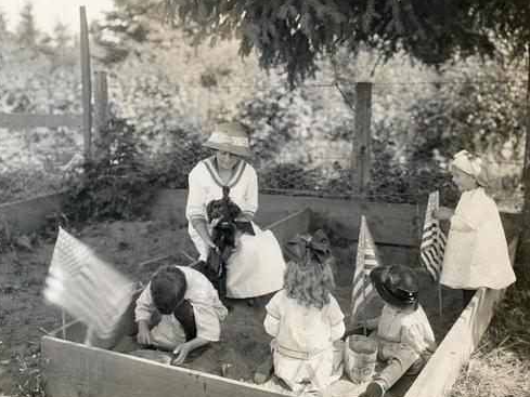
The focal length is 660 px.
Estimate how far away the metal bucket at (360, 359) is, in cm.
407.4
